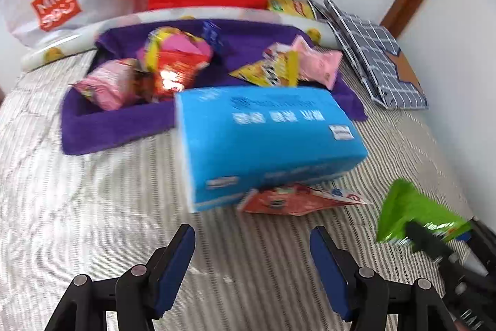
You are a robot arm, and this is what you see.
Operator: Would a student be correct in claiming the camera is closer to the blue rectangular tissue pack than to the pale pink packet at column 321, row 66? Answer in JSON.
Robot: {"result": "yes"}
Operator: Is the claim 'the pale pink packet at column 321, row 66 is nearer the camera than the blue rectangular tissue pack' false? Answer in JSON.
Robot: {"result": "yes"}
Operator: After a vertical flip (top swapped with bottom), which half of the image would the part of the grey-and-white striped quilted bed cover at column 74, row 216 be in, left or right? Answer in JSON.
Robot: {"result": "left"}
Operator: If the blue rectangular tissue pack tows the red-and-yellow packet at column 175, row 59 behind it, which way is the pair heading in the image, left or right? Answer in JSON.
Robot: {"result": "right"}
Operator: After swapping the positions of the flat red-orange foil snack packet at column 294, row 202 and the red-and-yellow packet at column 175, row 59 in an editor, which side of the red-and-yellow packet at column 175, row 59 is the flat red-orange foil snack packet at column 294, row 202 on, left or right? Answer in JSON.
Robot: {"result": "left"}
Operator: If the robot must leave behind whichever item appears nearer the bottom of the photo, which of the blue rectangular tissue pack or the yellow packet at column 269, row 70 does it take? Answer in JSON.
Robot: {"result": "the yellow packet"}
